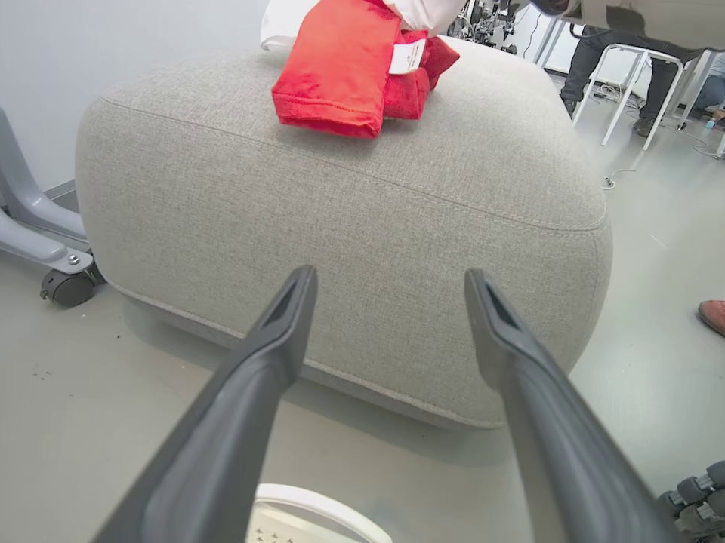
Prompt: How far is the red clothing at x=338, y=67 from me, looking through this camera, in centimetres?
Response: 29.4 cm.

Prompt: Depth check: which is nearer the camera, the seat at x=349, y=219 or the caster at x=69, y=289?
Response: It's the seat.

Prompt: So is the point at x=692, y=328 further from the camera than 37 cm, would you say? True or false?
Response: true

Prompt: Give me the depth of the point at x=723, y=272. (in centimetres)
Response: I'd say 92.9 cm.

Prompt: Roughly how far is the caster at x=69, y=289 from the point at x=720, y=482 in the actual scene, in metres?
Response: My estimate is 0.811 m.

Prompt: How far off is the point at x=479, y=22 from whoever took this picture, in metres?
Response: Around 2.591 m.

